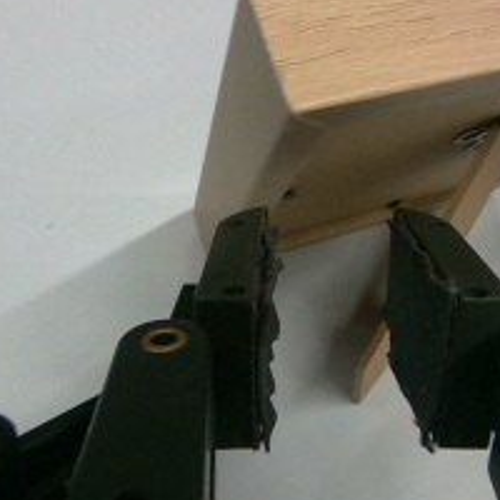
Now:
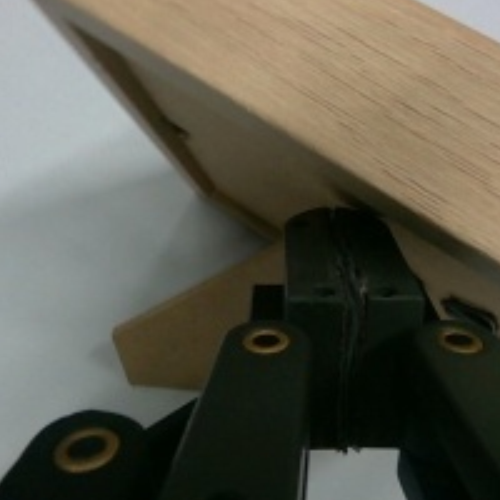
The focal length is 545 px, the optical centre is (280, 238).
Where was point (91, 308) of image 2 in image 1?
[190, 233]
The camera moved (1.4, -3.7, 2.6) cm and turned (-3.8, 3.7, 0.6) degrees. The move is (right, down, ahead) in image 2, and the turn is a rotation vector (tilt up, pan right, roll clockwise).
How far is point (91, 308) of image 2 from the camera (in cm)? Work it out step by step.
Match in image 1: (190, 233)
Lens distortion: small
With the camera's turn undone = (190, 233) rotated by (3.8, -3.7, -0.6) degrees = (153, 198)
Parallax in y = 198 - 308 = -110 px
Pixels from centre = 198 - 238 = -40 px
Depth = (focal length * move down - pixels from centre * move ahead) / parallax = (545 * (-3.7) - (-40) * 2.6) / (-110) = (-2016.5 - (-104)) / (-110) = -1912.5 / (-110) = 17.4 cm
